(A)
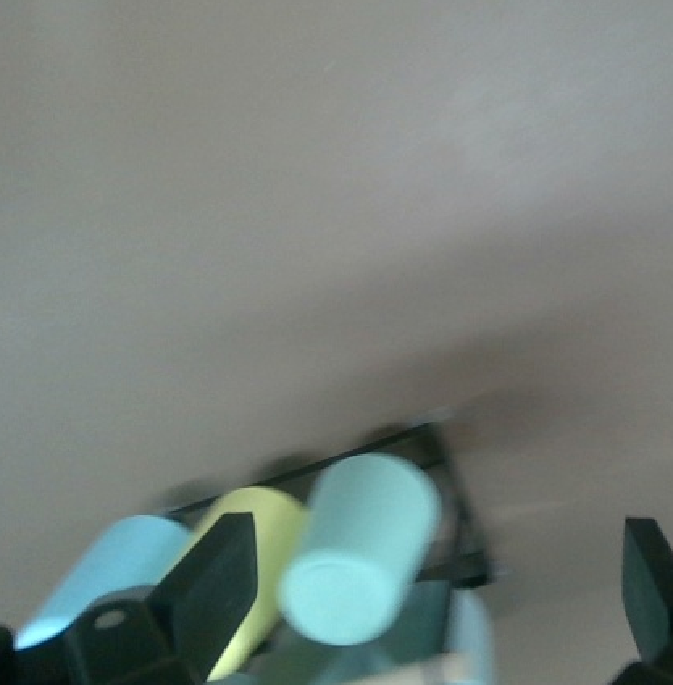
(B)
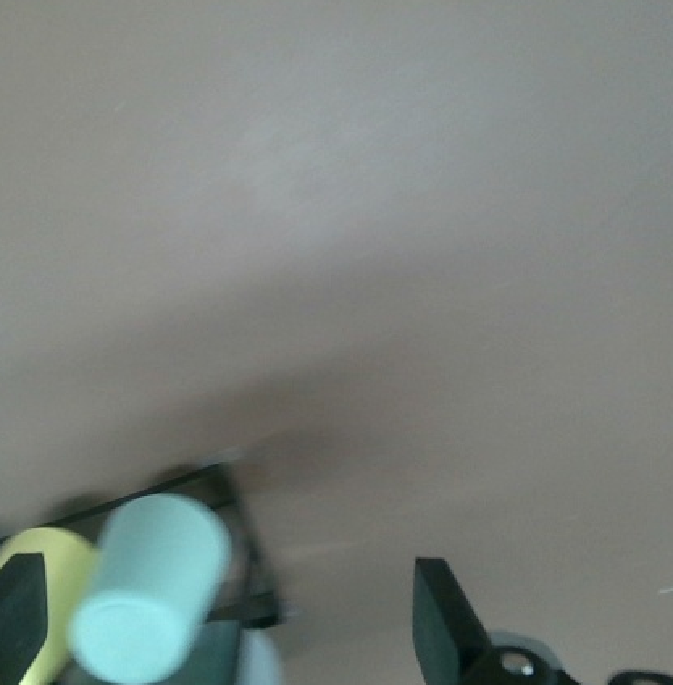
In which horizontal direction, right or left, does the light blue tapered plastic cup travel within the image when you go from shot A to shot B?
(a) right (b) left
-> b
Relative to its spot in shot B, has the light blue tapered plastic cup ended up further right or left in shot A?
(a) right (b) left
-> a
